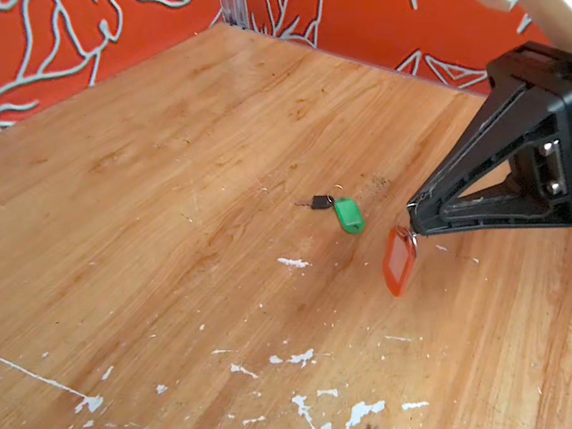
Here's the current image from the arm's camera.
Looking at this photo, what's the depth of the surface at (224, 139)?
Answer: Estimated at 0.549 meters.
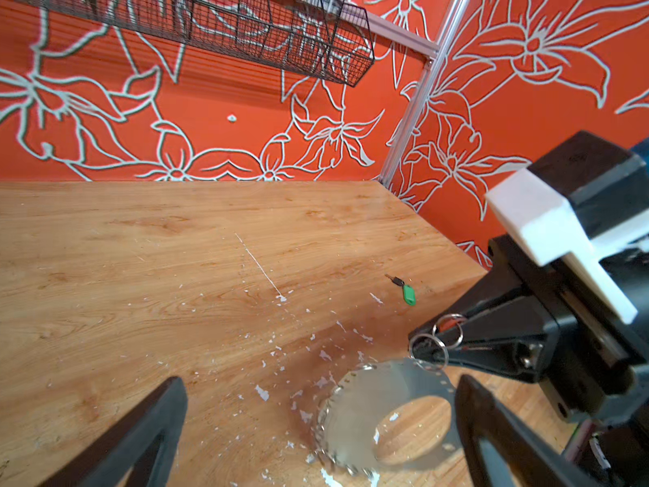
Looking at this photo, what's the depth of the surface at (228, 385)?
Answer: Estimated at 0.319 meters.
